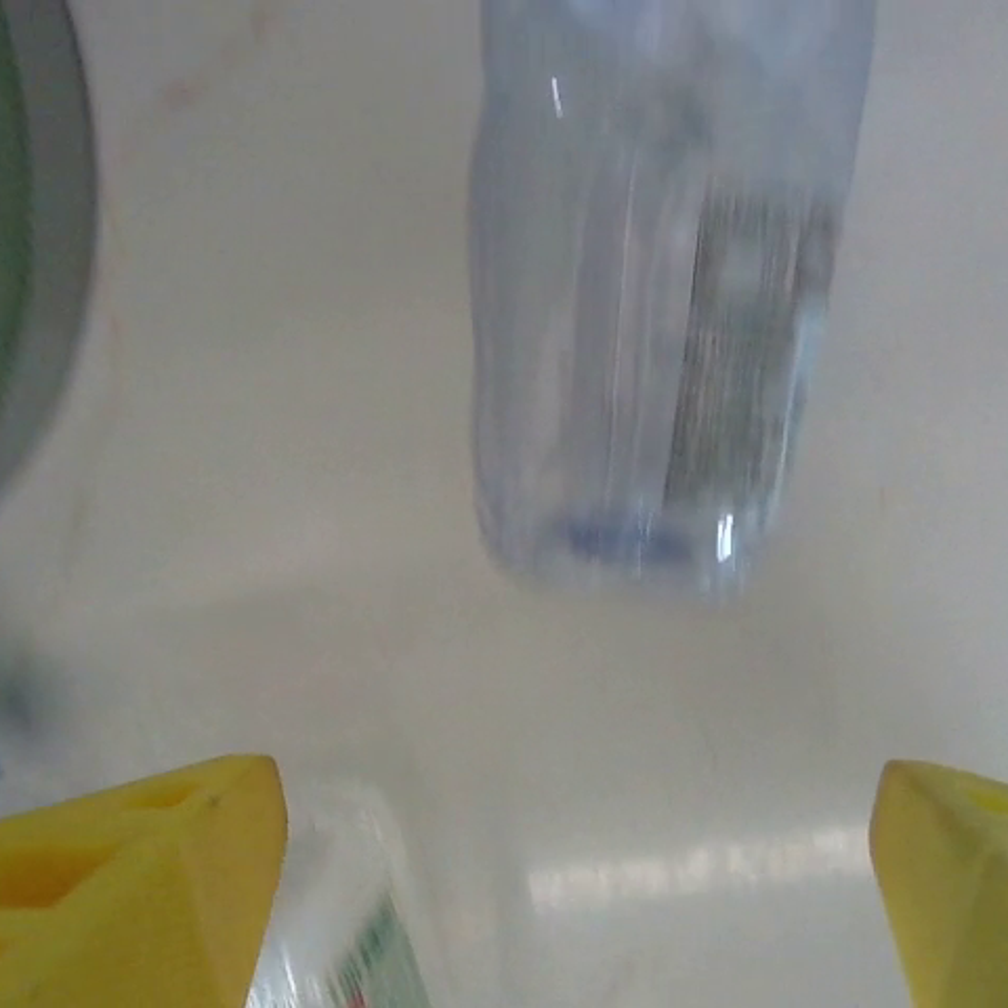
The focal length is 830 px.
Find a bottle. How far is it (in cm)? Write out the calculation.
Location: (664, 158)
Endpoints: (471, 276), (825, 300)
Size in the image = √((825 − 471)² + (300 − 276)²) = 355 px
Actual size ≈ 6.7 cm
Depth = focal length × actual size / size in the image = 830 × 6.7 / 355 = 15.7 cm
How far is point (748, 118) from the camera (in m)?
0.144
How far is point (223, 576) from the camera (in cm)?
18.8
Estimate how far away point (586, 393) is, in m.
0.160
